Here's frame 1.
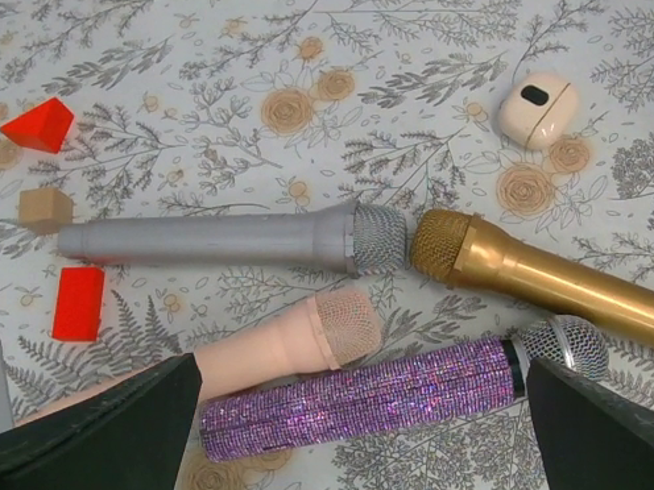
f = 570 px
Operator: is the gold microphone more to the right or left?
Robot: right
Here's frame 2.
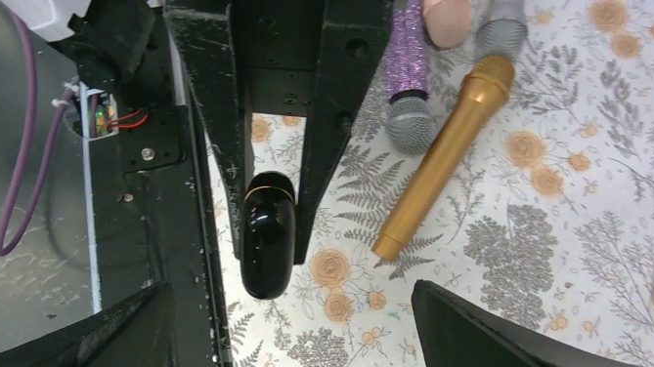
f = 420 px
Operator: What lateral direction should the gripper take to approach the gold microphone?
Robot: right
